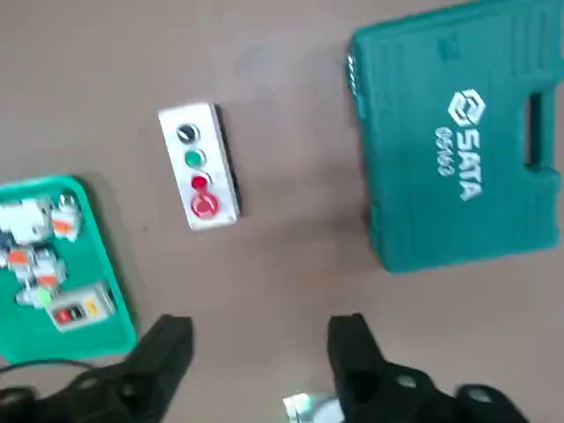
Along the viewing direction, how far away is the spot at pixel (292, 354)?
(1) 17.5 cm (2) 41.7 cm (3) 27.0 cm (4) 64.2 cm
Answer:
4
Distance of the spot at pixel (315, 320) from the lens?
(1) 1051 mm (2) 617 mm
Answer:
2
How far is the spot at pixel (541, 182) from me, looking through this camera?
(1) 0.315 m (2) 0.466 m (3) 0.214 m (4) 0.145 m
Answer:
2
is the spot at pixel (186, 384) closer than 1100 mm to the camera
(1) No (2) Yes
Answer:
2
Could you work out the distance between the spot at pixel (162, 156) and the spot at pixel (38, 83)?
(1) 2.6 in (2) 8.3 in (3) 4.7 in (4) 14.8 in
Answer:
2
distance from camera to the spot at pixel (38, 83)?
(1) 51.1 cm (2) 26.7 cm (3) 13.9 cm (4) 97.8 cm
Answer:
1
